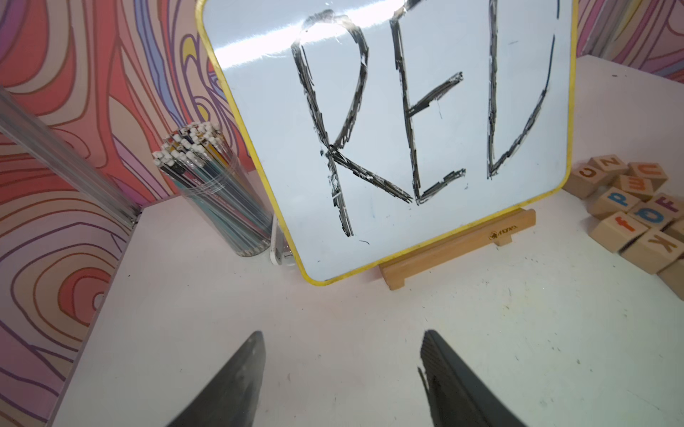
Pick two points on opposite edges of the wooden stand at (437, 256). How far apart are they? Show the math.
Physical span ~ 18.7 cm
Opposite edges: (384, 278), (535, 216)
Span in the image = sqrt((535 - 384)**2 + (278 - 216)**2) = 163 px
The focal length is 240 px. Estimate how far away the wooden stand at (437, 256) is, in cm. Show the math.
Distance = focal length * physical span / span in the image = 240 * 18.7 / 163 = 27.5 cm
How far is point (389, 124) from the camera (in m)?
0.24
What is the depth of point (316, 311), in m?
0.31
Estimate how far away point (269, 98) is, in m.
0.21
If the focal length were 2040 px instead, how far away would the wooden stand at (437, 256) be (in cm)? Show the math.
Distance = focal length * physical span / span in the image = 2040 * 18.7 / 163 = 234.0 cm
